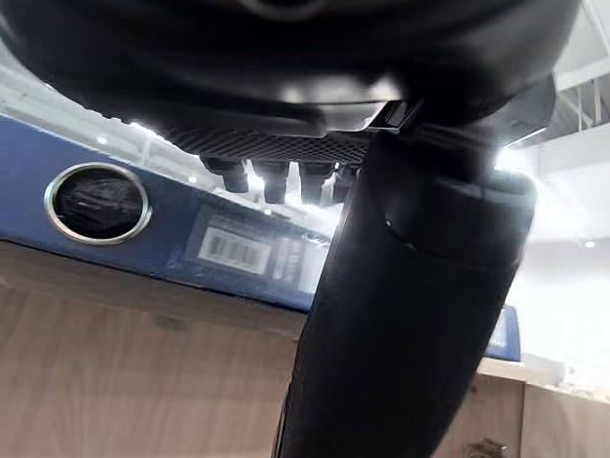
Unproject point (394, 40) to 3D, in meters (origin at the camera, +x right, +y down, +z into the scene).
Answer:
(0.011, -0.024, 0.037)

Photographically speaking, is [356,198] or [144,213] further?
[144,213]

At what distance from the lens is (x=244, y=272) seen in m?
0.121

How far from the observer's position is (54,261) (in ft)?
0.337

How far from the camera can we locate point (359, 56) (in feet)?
0.129

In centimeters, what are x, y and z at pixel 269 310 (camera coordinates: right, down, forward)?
(-1.5, 3.5, 12.5)

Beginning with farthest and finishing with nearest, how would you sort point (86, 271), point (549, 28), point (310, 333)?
point (86, 271)
point (310, 333)
point (549, 28)

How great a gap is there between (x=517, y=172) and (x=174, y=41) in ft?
0.192

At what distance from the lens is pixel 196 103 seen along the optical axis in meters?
0.049

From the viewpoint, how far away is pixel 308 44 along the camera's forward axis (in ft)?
0.126

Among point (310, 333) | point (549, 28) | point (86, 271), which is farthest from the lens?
point (86, 271)

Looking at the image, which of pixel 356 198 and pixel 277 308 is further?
pixel 277 308

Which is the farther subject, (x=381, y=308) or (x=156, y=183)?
(x=156, y=183)

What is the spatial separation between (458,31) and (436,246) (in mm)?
29

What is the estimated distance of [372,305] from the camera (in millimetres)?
49

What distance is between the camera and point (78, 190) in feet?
0.348

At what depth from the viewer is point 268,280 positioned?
0.124m

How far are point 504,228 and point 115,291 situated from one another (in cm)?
14.4

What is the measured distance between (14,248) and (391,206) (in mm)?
116

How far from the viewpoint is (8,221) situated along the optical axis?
93mm

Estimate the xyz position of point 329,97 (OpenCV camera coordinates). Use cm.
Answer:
(0.4, -2.0, 4.6)

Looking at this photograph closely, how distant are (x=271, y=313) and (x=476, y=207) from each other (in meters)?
0.101
